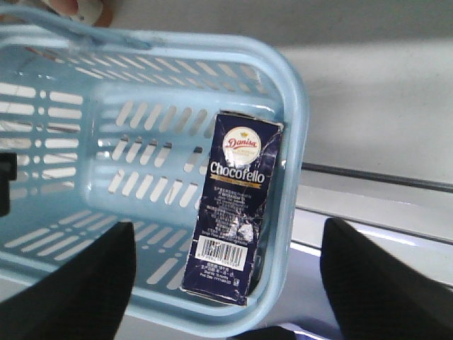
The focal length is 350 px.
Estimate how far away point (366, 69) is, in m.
0.357
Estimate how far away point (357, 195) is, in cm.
33.5
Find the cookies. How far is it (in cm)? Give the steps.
Pixel: (237, 205)
Edges: (215, 299), (253, 118)
Apparent size = √((253 − 215)² + (299 − 118)²) = 185 px
Actual size ≈ 11.3 cm
Distance from the camera = focal length × actual size ÷ apparent size = 350 × 11.3 ÷ 185 = 21.4 cm
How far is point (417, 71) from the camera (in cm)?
33.0
